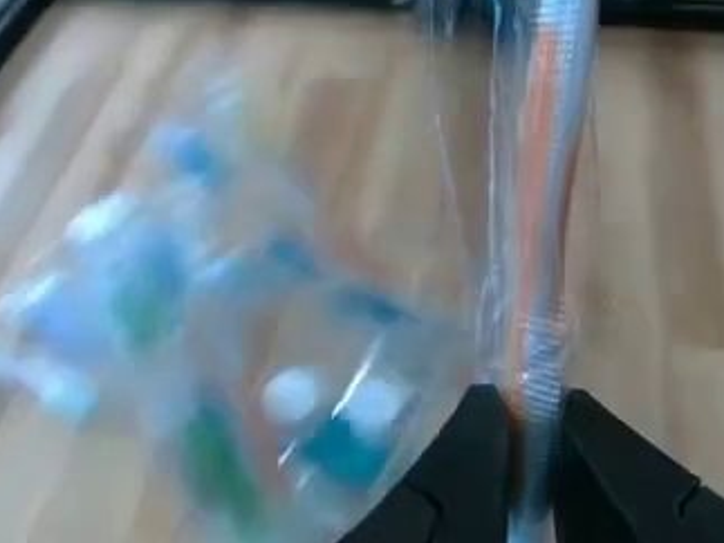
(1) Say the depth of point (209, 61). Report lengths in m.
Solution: Approximately 0.603 metres
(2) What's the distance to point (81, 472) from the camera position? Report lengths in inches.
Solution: Approximately 15.4 inches
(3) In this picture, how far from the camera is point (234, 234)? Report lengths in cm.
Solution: Approximately 48.4 centimetres
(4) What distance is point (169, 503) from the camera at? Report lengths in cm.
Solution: Approximately 37.5 centimetres
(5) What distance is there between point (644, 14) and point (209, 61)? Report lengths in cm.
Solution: Approximately 35.0 centimetres
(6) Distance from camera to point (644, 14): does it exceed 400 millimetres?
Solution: Yes
